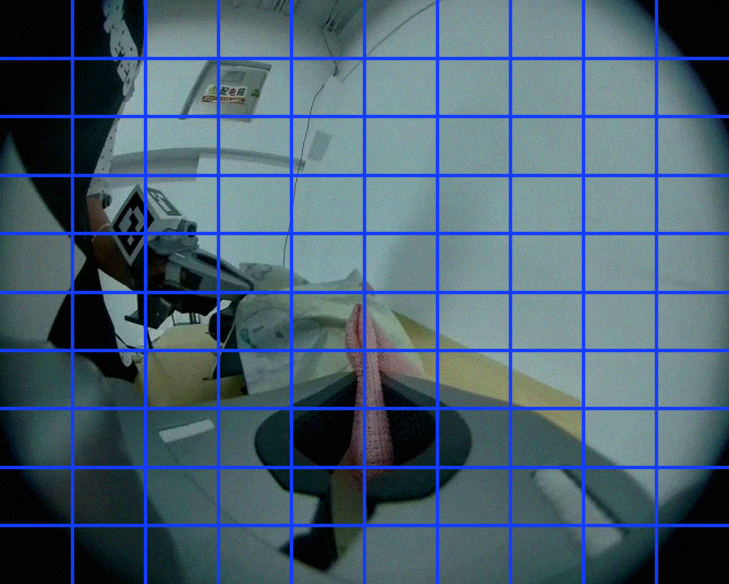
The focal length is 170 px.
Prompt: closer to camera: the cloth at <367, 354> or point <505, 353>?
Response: The cloth at <367, 354>.

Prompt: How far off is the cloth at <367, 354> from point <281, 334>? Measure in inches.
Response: Around 3.3 in.

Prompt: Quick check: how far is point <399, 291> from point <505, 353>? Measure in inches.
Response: Around 12.7 in.

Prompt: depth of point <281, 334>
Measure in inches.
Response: Around 5.5 in.

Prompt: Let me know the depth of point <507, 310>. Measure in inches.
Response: Around 10.9 in.

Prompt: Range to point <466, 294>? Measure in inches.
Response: Around 13.7 in.

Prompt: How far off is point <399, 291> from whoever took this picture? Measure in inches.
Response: Around 20.5 in.

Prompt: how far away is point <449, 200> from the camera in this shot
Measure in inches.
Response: Around 14.2 in.

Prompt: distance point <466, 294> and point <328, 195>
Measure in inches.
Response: Around 34.2 in.

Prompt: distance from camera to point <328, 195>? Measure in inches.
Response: Around 34.8 in.

